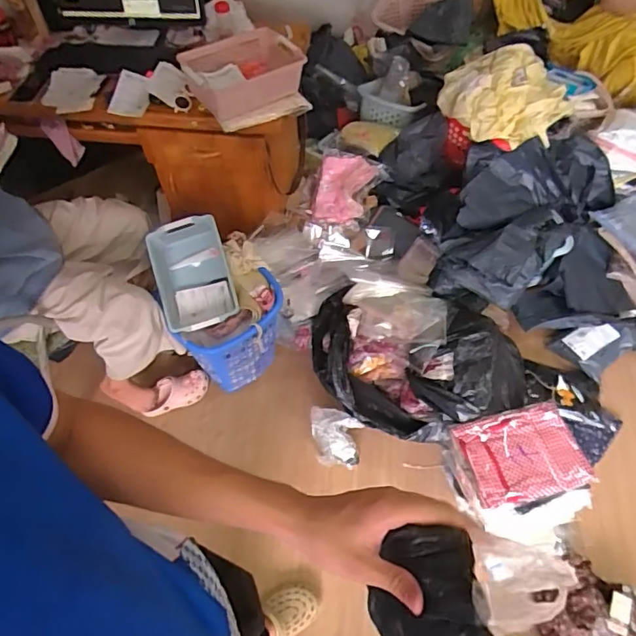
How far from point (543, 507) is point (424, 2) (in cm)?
232.8

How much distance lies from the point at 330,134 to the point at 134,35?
2.763ft

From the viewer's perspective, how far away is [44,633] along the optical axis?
10.46 inches

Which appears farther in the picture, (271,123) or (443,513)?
(271,123)

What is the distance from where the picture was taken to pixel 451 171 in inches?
74.02

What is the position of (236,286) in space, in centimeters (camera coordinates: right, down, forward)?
(-24.0, -9.3, 148.2)

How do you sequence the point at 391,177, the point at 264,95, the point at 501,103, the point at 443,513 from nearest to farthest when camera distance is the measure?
1. the point at 443,513
2. the point at 264,95
3. the point at 501,103
4. the point at 391,177

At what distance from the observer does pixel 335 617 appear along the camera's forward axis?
1326 mm

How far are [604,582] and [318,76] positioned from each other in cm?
199.4

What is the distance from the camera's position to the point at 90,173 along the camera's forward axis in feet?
5.591

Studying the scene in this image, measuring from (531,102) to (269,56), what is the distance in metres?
0.857

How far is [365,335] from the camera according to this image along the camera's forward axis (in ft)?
4.976

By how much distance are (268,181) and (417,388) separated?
81.9 cm

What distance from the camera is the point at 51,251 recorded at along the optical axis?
50.47 inches

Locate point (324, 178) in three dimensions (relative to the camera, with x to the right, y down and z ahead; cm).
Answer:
(2.6, -52.0, 188.5)

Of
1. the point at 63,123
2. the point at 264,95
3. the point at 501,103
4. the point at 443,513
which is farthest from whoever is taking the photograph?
the point at 501,103

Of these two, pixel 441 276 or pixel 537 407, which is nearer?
pixel 537 407

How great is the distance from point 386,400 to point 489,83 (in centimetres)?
112.4

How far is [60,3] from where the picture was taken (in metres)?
1.534

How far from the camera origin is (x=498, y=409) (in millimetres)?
1366

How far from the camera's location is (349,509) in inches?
16.42

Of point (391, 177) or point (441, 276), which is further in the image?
point (391, 177)

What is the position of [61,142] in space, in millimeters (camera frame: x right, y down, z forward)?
(-797, -545, 1564)
